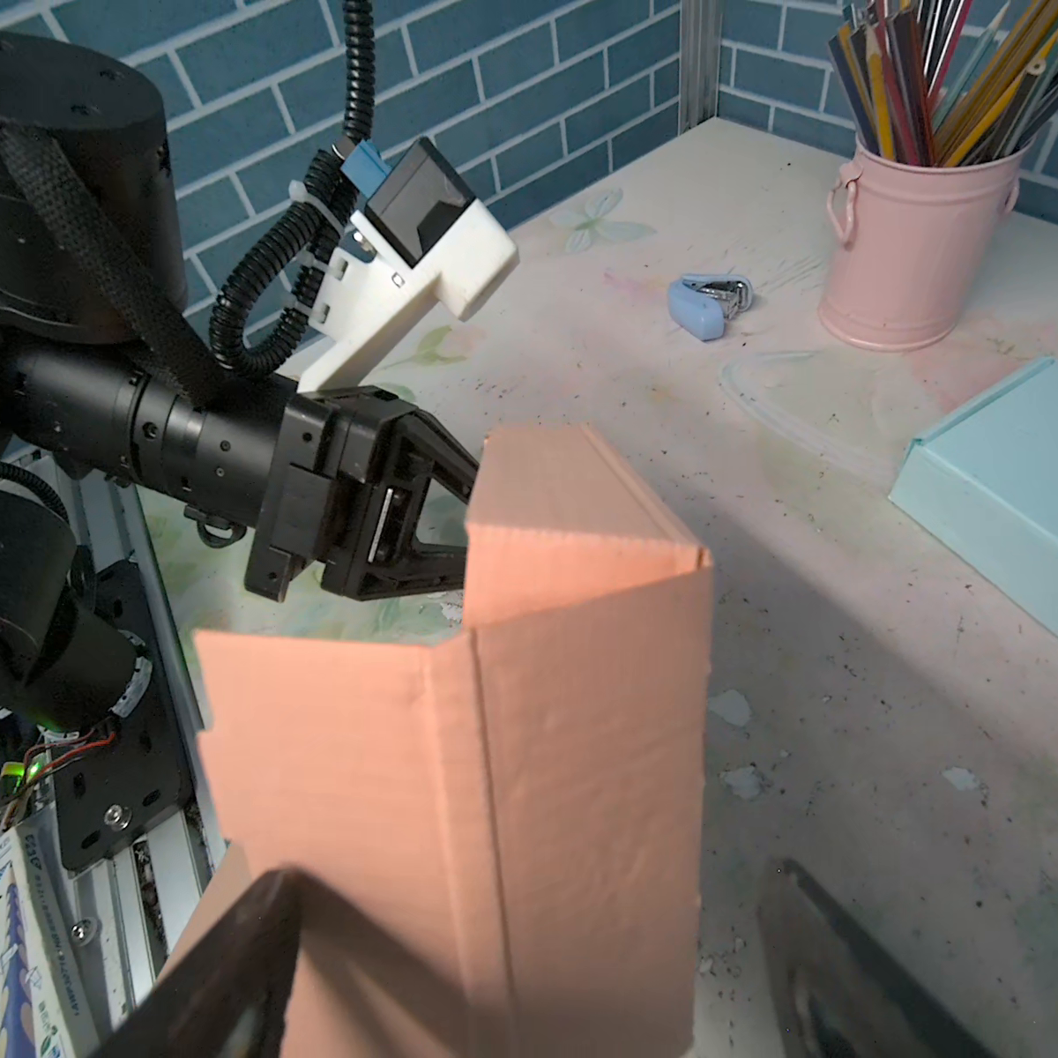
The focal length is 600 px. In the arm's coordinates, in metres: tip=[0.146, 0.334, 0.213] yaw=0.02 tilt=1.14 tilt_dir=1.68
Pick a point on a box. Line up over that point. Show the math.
Box: at (14, 1001)
Where the gripper would land: (606, 996)
Error right in the image ~ -0.275 m
Error up in the image ~ 0.002 m
Image right, in the arm's axes = (cos(yaw), sin(yaw)) = (cos(0.02), sin(0.02)) = (1.000, 0.020)
Image up, in the arm's axes = (-sin(yaw), cos(yaw)) = (-0.020, 1.000)
Move = error right * image right + error up * image up = -0.275 * (1.000, 0.020) + 0.002 * (-0.020, 1.000) = (-0.275, -0.004) m
Target = tip + move = (0.146, 0.334) + (-0.275, -0.004) = (-0.129, 0.330) m
Distance to move = sqrt((-0.275)**2 + (-0.004)**2) = 0.275 m
Lined up before the move (within 0.02 m)? 0.275 >= 0.02, so no
